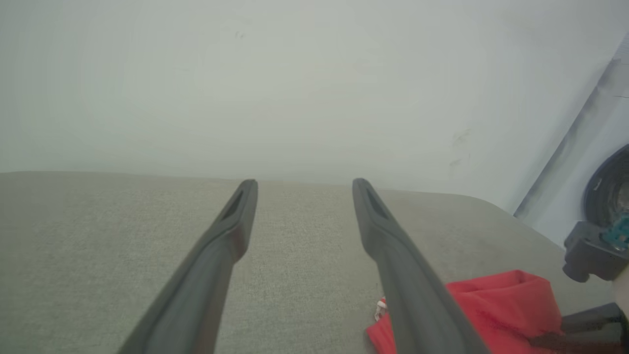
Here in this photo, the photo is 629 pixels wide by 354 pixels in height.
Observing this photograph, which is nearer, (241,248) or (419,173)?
(241,248)

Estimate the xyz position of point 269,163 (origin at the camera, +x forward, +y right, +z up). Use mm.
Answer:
(665, -125, 9)

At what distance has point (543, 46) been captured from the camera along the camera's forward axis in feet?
2.363

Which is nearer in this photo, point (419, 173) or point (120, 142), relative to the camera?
point (120, 142)

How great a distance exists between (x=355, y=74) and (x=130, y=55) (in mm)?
507

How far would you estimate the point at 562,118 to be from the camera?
882mm

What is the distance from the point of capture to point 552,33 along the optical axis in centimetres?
70.3

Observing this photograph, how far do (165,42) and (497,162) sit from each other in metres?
1.116

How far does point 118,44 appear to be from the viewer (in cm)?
47.1

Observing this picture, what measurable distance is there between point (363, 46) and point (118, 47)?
1.767 ft

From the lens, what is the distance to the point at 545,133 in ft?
2.945

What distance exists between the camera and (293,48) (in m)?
0.559

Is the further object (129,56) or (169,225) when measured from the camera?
(129,56)

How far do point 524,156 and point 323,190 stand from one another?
93.6 cm

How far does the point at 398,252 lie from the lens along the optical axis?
2.72 inches

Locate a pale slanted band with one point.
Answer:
(569, 152)

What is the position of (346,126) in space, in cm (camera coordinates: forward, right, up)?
(67.8, 8.9, 11.5)

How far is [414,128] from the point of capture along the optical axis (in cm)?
74.1
